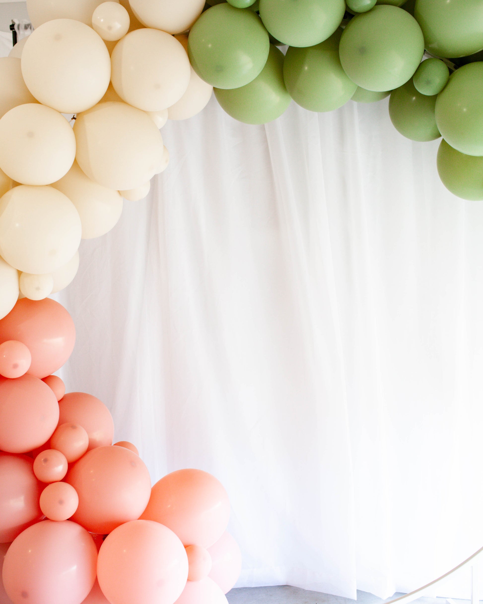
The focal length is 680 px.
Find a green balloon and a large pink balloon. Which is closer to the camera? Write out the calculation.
Green balloon: pixel (228, 46), depth ≈ 191.7 cm
Large pink balloon: pixel (190, 507), depth ≈ 220.3 cm
Comparison: 191.7 < 220.3
Answer: green balloon
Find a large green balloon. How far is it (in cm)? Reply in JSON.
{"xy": [381, 48], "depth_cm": 188.4}
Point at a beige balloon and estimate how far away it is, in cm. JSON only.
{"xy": [66, 66], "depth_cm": 182.3}
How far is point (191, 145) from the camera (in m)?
2.70
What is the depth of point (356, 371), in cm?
269.6
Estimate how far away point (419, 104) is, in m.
2.18
